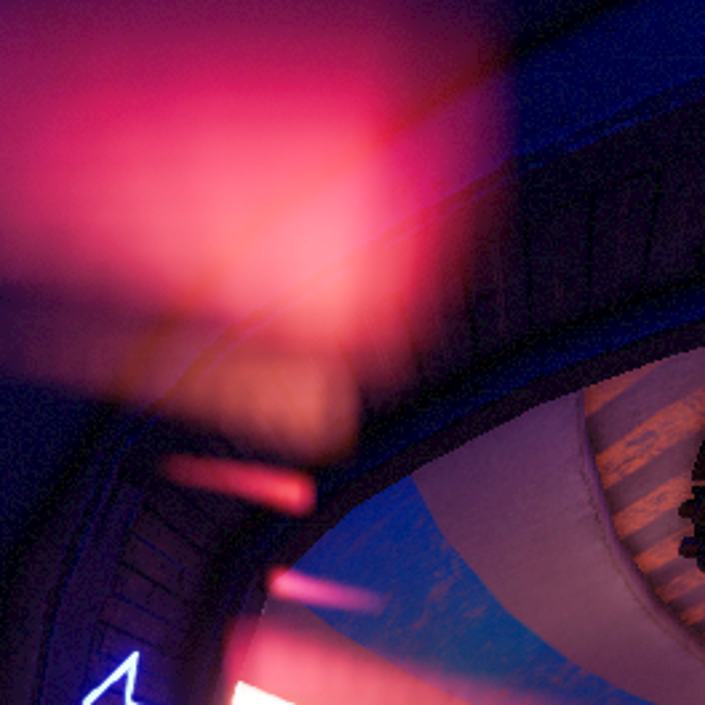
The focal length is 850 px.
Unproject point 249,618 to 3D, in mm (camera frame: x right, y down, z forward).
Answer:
(-754, 1957, 5956)

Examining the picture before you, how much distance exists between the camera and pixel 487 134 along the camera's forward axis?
4601 mm

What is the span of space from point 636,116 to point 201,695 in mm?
4280

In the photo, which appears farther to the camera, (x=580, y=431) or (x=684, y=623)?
(x=684, y=623)

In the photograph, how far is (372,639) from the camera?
9514 mm

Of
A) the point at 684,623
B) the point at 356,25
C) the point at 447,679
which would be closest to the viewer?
the point at 356,25

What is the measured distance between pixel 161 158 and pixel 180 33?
0.49 m

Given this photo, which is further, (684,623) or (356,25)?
(684,623)

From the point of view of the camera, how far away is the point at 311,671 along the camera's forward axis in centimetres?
841

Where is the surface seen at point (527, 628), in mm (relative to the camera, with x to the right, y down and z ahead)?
(2670, 4266, 12670)

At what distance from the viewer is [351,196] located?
4.61 metres

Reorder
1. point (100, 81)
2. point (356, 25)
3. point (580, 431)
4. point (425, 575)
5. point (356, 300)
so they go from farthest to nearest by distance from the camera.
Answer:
point (425, 575), point (580, 431), point (356, 300), point (356, 25), point (100, 81)

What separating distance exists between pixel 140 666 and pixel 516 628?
8.66 metres

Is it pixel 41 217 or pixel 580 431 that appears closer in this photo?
pixel 41 217

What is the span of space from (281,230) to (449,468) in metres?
3.86

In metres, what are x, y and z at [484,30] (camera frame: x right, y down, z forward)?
(0.61, -1.46, 4.61)

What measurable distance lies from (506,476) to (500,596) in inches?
140

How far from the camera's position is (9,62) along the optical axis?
126 inches

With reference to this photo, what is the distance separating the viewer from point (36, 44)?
128 inches

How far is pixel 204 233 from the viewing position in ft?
14.3

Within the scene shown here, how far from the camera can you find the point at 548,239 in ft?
17.8

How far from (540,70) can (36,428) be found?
9.92ft

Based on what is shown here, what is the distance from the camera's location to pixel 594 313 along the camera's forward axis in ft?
20.6
